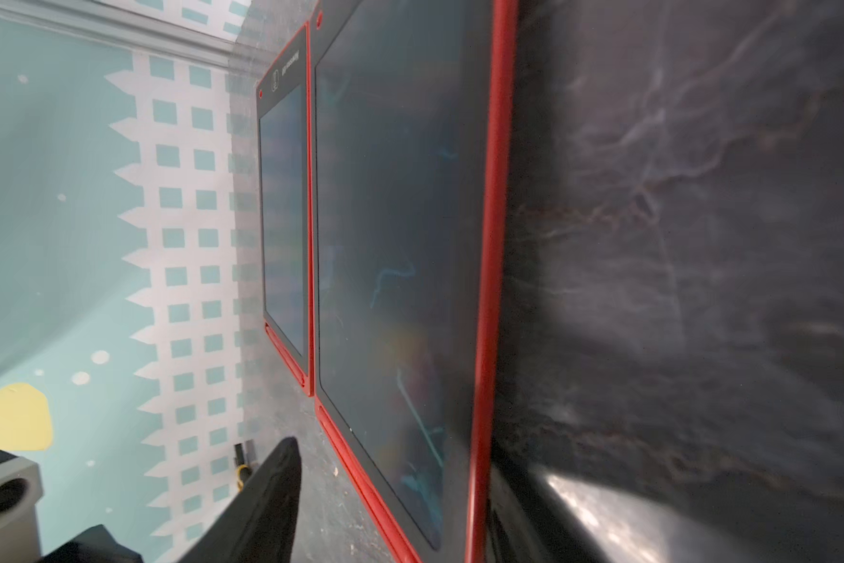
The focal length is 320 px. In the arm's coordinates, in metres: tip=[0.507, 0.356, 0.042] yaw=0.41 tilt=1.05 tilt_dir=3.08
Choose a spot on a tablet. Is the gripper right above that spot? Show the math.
Tablet: at (283, 89)
Where the gripper would land: (430, 448)
Gap right in the picture ≈ -0.159 m
Gap up in the picture ≈ 0.166 m
Picture right, in the arm's axes = (cos(yaw), sin(yaw)) = (cos(0.41), sin(0.41)) = (0.917, 0.399)
Picture up, in the arm's axes = (-sin(yaw), cos(yaw)) = (-0.399, 0.917)
Move = gap right × picture right + gap up × picture up = -0.159 × (0.917, 0.399) + 0.166 × (-0.399, 0.917) = (-0.212, 0.089) m
New position = tip + move = (0.507, 0.356) + (-0.212, 0.089) = (0.295, 0.445) m
Distance to move = √((-0.212)² + 0.089²) = 0.230 m
Lined up (within 0.02 m)? 0.230 ≥ 0.02, so no
